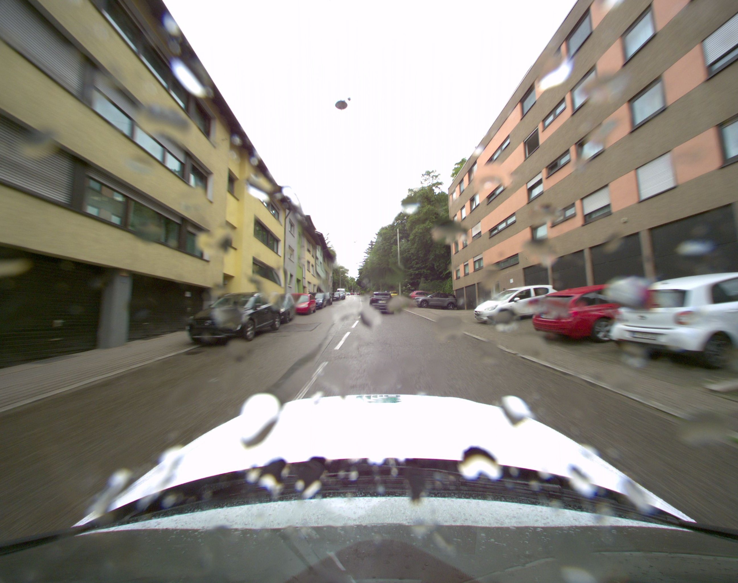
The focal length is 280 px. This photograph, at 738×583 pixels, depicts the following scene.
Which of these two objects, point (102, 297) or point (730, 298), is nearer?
point (730, 298)

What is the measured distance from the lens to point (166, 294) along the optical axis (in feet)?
34.7

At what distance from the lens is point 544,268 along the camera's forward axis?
15.4 metres

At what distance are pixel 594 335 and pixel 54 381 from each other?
1202 cm

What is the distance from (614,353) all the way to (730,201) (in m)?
5.93

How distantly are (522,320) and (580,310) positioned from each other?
16.2 ft

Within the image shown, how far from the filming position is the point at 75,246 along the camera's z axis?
22.0ft

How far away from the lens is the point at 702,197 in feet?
26.9

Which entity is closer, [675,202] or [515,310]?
[675,202]

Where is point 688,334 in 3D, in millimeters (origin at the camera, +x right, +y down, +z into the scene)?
(5618, 785, 4932)

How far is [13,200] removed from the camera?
5.54 m

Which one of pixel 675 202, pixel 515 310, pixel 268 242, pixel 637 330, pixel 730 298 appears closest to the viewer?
pixel 730 298

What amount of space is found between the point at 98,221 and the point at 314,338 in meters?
6.57

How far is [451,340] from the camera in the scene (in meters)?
8.75

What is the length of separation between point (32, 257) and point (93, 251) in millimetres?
1054

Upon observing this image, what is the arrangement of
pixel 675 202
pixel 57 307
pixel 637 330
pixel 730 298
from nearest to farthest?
pixel 730 298, pixel 637 330, pixel 57 307, pixel 675 202

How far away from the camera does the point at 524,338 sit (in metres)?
8.81

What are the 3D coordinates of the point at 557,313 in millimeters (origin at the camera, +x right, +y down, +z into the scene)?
(5174, 662, 7806)

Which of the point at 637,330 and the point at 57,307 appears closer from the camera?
the point at 637,330

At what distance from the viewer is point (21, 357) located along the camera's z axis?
6.04m

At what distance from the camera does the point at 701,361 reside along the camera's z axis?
489 centimetres

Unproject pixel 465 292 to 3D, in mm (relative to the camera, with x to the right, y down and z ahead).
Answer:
(8764, 269, 26613)

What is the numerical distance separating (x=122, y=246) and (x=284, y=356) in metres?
5.99
